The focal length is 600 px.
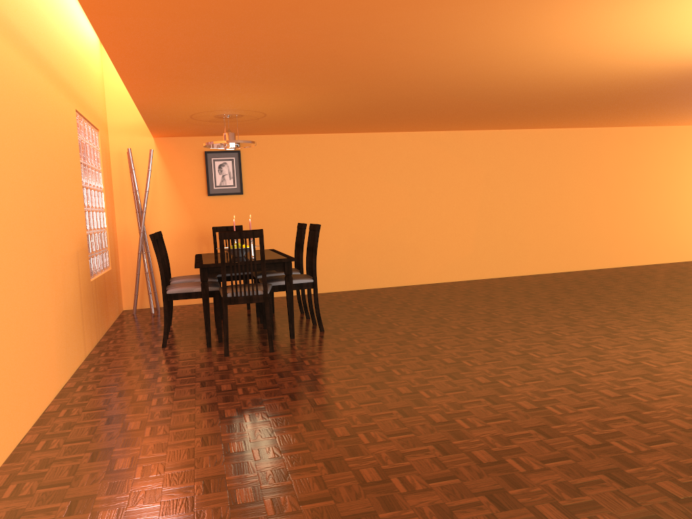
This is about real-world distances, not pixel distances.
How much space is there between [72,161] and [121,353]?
1.34 metres

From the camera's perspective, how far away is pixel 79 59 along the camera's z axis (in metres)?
4.60

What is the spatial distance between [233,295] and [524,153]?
447 cm

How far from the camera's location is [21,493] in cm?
203

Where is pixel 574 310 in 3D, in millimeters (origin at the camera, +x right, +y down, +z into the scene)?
(1818, 405, 4762)

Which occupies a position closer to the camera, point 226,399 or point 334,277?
point 226,399

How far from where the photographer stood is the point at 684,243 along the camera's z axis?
25.0 ft

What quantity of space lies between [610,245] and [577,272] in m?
0.61

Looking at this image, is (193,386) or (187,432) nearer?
(187,432)

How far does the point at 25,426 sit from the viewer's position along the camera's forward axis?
2.60 metres

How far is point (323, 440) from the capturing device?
2346mm

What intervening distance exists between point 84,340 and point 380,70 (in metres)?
2.61

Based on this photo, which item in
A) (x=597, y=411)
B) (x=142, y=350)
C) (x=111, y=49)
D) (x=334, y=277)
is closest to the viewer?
(x=597, y=411)

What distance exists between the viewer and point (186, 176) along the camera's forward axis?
611cm

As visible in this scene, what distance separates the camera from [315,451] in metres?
2.25

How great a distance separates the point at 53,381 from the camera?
10.2 ft

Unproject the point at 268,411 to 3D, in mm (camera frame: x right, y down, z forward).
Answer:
(-353, 692, 2734)

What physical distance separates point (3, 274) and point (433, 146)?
507cm

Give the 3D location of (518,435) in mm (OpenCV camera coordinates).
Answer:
(662, 675, 2297)

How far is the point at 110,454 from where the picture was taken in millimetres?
2326

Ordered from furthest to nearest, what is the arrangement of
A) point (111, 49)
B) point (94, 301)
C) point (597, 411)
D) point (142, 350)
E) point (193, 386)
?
point (94, 301) → point (142, 350) → point (193, 386) → point (111, 49) → point (597, 411)

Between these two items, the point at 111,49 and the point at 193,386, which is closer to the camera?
the point at 111,49

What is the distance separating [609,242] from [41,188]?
6.41m
